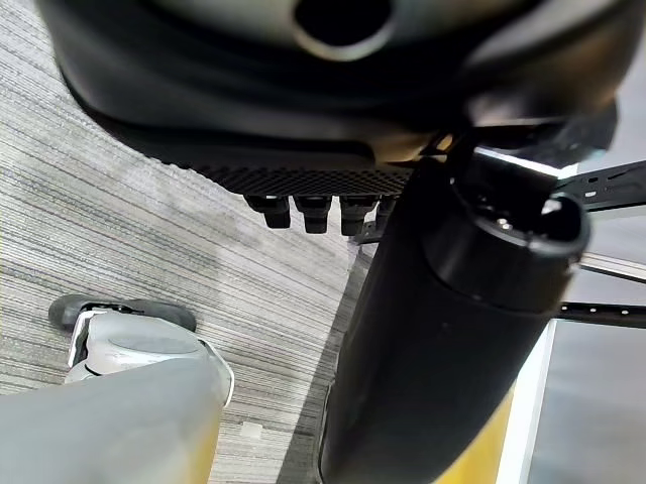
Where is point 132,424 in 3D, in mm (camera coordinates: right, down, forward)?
(-83, 69, 124)

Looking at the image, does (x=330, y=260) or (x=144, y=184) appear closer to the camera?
(x=144, y=184)

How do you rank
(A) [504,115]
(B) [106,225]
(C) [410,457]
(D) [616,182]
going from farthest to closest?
(B) [106,225], (D) [616,182], (C) [410,457], (A) [504,115]

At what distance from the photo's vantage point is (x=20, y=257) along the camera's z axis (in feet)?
1.406

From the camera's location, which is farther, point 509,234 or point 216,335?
point 216,335

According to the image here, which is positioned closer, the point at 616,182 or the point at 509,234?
the point at 509,234

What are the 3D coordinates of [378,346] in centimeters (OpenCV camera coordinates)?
(0.8, 1.8, 6.1)

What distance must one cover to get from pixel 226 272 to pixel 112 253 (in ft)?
0.567

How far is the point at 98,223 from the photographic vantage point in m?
0.469

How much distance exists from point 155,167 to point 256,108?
1.792 feet

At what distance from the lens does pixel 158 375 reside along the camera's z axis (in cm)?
19.1

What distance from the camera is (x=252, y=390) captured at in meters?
0.594

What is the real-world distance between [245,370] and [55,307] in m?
0.312

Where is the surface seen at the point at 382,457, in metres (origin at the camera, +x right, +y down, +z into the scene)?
(0.010, 0.046, 0.069)

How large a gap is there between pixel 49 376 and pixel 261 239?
0.378m

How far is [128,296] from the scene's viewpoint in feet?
1.602

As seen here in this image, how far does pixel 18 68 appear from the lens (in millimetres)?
417

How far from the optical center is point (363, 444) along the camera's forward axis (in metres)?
0.069

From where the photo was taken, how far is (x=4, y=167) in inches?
16.45

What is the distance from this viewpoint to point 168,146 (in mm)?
55

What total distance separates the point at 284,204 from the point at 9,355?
0.536 metres

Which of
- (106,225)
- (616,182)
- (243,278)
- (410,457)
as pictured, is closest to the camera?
(410,457)

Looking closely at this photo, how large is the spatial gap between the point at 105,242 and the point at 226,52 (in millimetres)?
554
